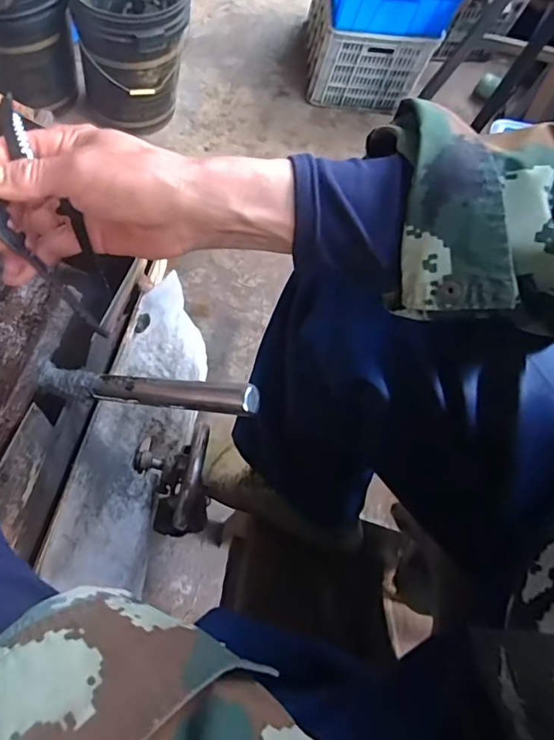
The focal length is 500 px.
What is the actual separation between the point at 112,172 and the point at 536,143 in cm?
23.8

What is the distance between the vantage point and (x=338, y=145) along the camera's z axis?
1.827 metres

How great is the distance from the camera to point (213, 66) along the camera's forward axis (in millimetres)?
1886

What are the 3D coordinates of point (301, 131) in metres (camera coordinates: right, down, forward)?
(0.049, -0.883, 1.787)

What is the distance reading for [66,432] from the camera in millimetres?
405

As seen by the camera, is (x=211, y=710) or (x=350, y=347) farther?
(x=350, y=347)

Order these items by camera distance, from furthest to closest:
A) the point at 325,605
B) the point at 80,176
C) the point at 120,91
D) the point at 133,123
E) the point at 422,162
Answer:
the point at 133,123 > the point at 120,91 > the point at 325,605 > the point at 422,162 > the point at 80,176

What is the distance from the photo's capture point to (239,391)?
1.003 ft

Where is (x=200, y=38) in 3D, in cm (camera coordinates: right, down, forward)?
(-35.6, -142.8, 194.2)

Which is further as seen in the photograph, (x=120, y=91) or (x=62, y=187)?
(x=120, y=91)

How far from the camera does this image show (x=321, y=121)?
1.843m

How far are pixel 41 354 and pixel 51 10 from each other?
1.501 metres

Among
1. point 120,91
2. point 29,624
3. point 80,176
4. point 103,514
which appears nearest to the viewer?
point 29,624

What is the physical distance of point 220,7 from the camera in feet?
6.726

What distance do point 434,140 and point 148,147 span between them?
16.0 centimetres

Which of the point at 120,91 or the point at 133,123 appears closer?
the point at 120,91

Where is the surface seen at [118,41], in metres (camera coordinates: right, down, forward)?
(-0.479, -0.969, 1.277)

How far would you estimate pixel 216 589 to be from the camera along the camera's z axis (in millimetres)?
1145

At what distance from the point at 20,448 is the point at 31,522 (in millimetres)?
87

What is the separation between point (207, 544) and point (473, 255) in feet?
3.368

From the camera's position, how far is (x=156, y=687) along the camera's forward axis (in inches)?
7.94

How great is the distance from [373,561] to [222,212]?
0.619m

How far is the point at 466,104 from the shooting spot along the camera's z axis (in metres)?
2.110
